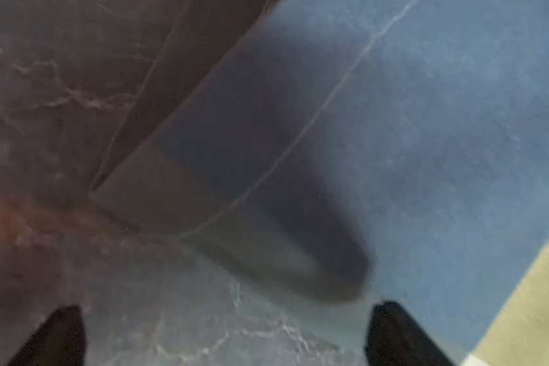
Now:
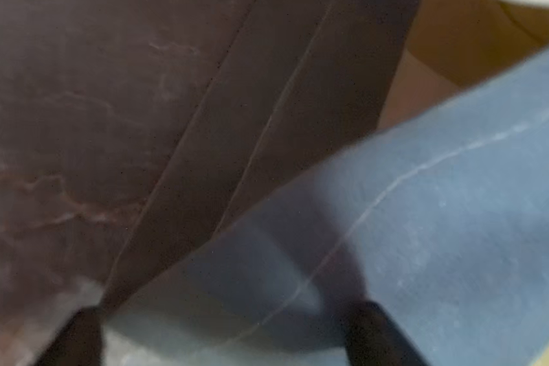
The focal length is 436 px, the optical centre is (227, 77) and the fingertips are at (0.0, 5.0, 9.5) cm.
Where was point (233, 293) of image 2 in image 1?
[209, 166]
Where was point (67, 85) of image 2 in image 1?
out of view
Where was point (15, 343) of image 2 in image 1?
[15, 218]
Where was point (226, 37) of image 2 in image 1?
out of view
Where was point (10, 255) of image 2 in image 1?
[7, 133]
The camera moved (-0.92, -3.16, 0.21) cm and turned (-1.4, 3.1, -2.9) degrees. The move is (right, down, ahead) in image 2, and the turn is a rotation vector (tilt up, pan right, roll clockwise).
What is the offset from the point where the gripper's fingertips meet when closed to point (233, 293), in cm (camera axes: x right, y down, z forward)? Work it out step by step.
In image 1: (209, 166)
Lens distortion: small
Corrected for the turn = (209, 166) rotated by (1.4, -3.1, 2.9) degrees = (181, 154)
Parallax in y = 154 - 293 = -139 px
Pixels from centre = 154 - 77 = 77 px
Depth = (focal length * move down - pixels from centre * move ahead) / parallax = (436 * (-3.16) - 77 * 0.21) / (-139) = (-1377.76 - 16.17) / (-139) = -1393.93 / (-139) = 10.0 cm
Right of the camera ≈ 0.1 cm
Down from the camera ≈ 4.7 cm
Offset = (right, down, depth) - fingertips = (0.1, 4.7, 10.0) - (0.0, 5.0, 9.5) = (0.1, -0.3, 0.5) cm
Between the fingers? maybe
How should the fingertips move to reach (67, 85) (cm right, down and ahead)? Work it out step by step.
In image 1: out of view, so can't triangulate
Depth ≈ 10.9 cm
Right of the camera = (x - centre x) * depth / focal length = (67 - 227) * 10.9 / 436 = -4.0 cm
Down from the camera = (y - centre y) * depth / focal length = (85 - 77) * 10.9 / 436 = 0.2 cm
Offset = (right, down, depth) - fingertips = (-4.0, 0.2, 10.9) - (0.0, 5.0, 9.5) = (-4.0, -4.8, 1.4) cm
Between the fingers? no
